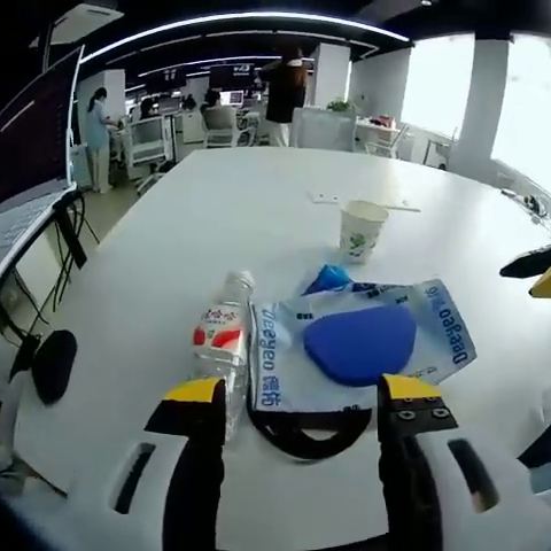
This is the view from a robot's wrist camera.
the paper cup is the destination; in depth from the camera, the wipes bag located at column 287, row 381 goes farther
The way the paper cup must go, vertically in the frame, to land at the wipes bag located at column 287, row 381 is down.
